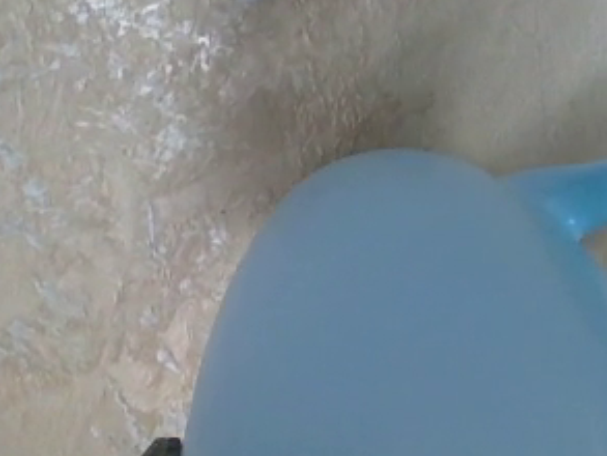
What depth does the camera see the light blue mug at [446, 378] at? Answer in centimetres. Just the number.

9.0

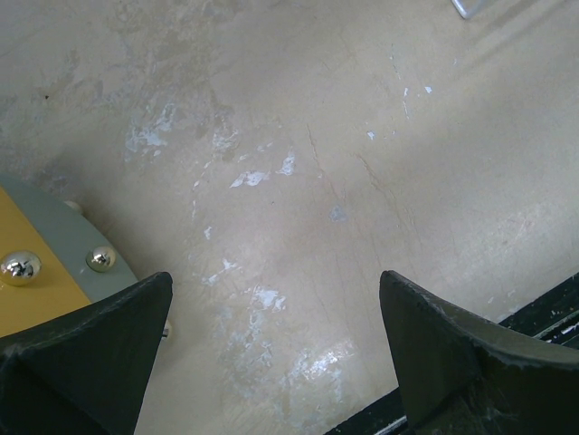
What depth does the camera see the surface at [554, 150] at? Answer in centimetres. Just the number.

33.9

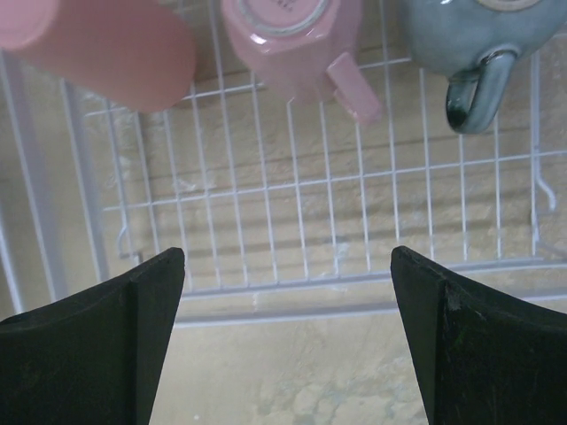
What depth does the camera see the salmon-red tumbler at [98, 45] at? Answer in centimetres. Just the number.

19.3

